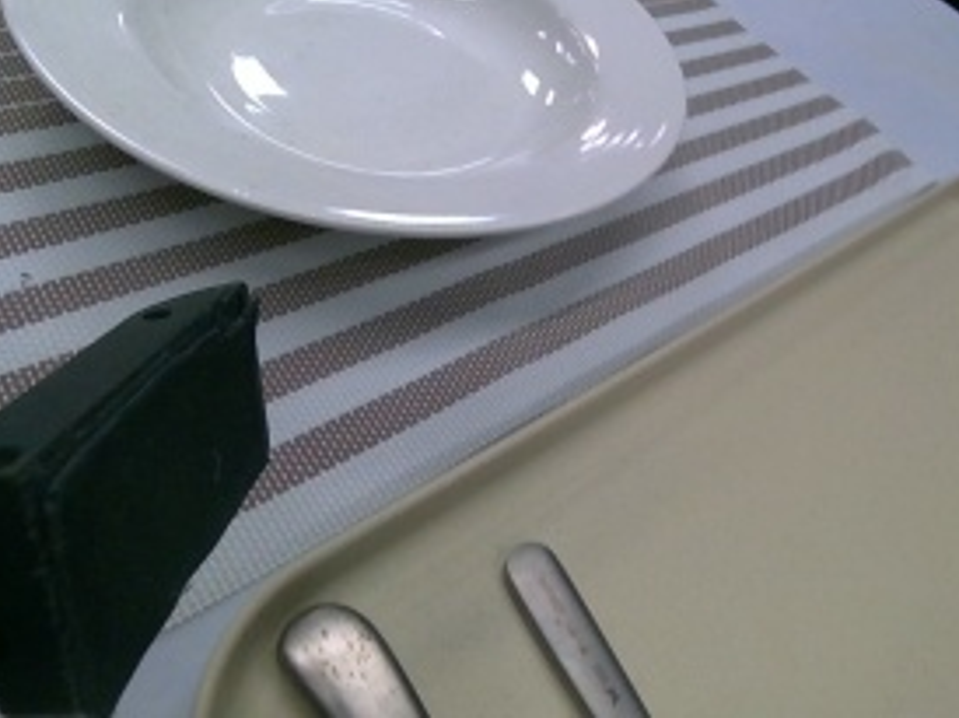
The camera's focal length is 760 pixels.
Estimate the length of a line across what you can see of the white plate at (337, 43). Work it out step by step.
Actual size ~ 20.4 cm
Opposite edges: (26, 56), (673, 56)
Size in pixels = 673 - 26 = 647 px
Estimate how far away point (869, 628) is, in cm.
19.1
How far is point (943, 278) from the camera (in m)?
0.30
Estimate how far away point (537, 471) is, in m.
0.19
